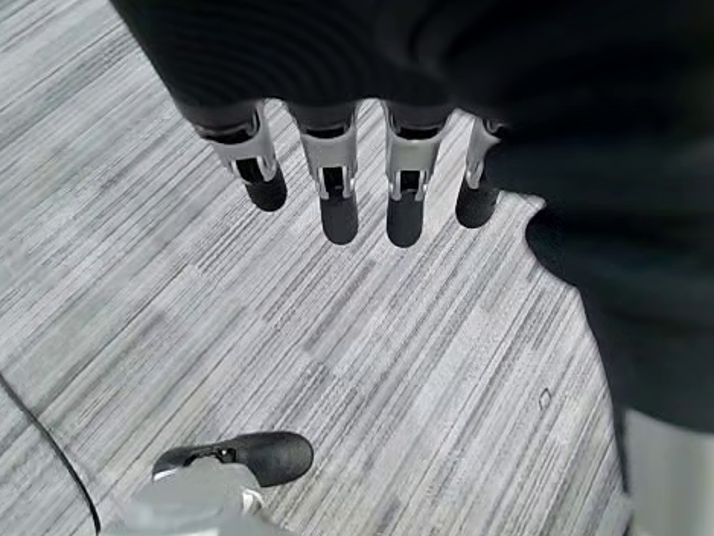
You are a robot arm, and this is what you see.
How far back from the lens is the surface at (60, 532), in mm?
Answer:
Approximately 501 mm
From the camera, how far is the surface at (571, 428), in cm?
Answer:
Approximately 70.0 cm
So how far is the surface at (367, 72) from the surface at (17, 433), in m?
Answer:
Approximately 0.601 m
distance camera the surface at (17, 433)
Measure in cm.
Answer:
Approximately 51.3 cm
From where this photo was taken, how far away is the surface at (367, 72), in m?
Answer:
Approximately 0.080 m
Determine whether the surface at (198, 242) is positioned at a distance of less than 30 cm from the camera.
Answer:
No
